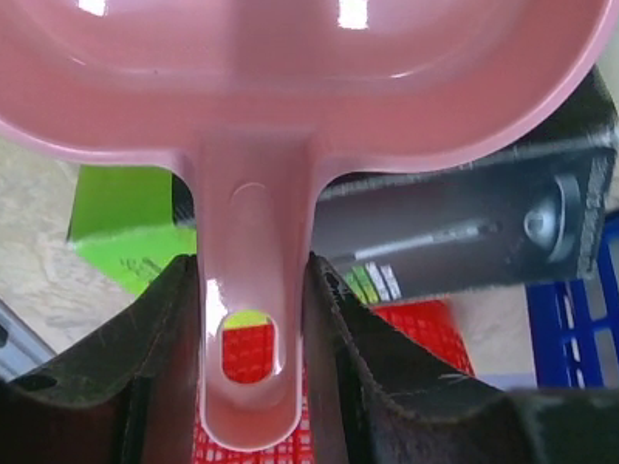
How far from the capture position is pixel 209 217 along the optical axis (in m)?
0.128

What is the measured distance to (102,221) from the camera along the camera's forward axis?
0.692ft

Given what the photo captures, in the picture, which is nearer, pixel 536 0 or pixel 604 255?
pixel 536 0

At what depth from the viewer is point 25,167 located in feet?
0.845

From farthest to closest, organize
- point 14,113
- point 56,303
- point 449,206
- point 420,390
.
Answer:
1. point 56,303
2. point 449,206
3. point 14,113
4. point 420,390

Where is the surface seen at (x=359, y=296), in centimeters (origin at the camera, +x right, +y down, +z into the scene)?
(2.1, 2.7, 26.3)

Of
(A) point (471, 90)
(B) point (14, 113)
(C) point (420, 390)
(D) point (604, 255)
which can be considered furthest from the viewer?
(D) point (604, 255)

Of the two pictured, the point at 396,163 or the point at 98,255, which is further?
the point at 98,255

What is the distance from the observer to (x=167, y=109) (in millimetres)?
131

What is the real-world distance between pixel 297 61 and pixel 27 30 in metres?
0.061

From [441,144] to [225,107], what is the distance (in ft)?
0.155

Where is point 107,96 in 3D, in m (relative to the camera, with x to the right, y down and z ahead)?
(-0.045, -0.030, 0.129)

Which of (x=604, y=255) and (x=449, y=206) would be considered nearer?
(x=449, y=206)

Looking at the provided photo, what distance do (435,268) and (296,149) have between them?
0.131m

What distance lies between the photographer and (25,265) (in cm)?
33.8

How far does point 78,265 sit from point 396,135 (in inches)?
10.26

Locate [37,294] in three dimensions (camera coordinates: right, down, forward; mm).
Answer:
(-171, 40, 373)

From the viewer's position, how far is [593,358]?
294 mm

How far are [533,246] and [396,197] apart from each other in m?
0.067

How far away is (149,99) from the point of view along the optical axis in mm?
132

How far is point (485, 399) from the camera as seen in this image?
73 millimetres

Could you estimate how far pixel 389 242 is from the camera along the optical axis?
0.225 meters

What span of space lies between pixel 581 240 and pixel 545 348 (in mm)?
104
